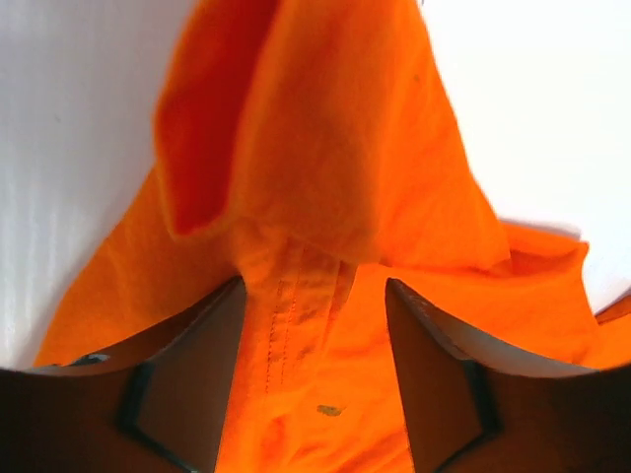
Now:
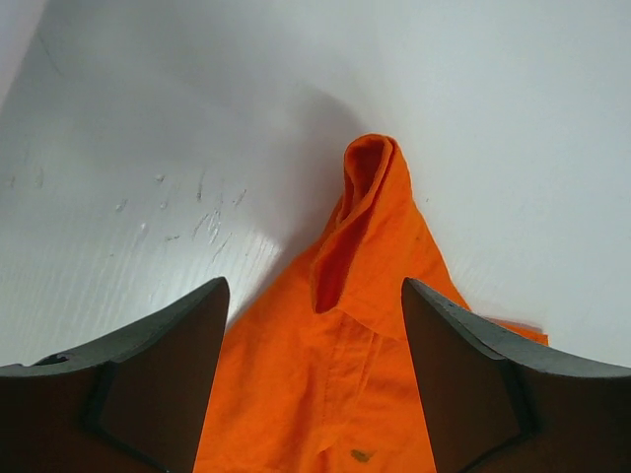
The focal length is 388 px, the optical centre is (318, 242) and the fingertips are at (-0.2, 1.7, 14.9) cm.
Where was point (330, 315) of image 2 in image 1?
[270, 232]
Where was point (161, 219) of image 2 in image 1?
out of view
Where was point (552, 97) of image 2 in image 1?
out of view
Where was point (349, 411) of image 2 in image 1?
[308, 371]
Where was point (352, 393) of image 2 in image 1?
[312, 348]
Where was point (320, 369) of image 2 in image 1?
[260, 313]
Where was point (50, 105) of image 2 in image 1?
out of view
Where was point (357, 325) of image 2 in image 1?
[312, 247]
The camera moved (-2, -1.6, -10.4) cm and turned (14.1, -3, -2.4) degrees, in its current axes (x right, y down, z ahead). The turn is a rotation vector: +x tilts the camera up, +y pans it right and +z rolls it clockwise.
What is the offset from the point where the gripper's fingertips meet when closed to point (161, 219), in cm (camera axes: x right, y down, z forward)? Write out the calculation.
Match in image 1: out of view, so can't triangulate
Depth by eye ≈ 19.7 cm
Right of the camera = (x - centre x) * depth / focal length = (161 - 318) * 19.7 / 388 = -8.0 cm
Down from the camera = (y - centre y) * depth / focal length = (219 - 242) * 19.7 / 388 = -1.2 cm
Offset = (right, down, depth) - fingertips = (-8.0, -1.2, 19.7) - (-0.2, 1.7, 14.9) = (-7.8, -2.9, 4.8) cm
If I closed now, would that point be between the fingertips? no
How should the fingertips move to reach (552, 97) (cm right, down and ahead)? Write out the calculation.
Match in image 1: out of view, so can't triangulate
Depth by eye ≈ 23.9 cm
Right of the camera ≈ 14.7 cm
Down from the camera ≈ -9.1 cm
Offset = (right, down, depth) - fingertips = (14.7, -9.1, 23.9) - (-0.2, 1.7, 14.9) = (14.9, -10.8, 9.0) cm
If I closed now, would that point be between the fingertips? no
